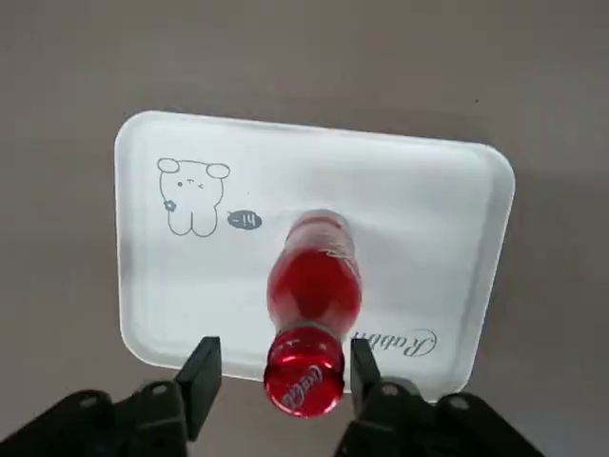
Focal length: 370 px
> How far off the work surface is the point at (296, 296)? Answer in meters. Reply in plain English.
Its height is 0.139m.
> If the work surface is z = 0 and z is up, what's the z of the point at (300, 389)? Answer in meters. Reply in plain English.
It's 0.187m up.
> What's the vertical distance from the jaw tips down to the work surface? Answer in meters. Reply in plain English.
The drop is 0.155m.
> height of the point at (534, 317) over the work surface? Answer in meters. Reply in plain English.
It's 0.000m up.
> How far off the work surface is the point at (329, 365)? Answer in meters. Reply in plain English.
Its height is 0.184m.
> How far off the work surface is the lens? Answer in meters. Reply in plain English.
It's 0.292m up.
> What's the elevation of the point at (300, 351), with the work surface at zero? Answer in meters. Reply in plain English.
It's 0.182m up.
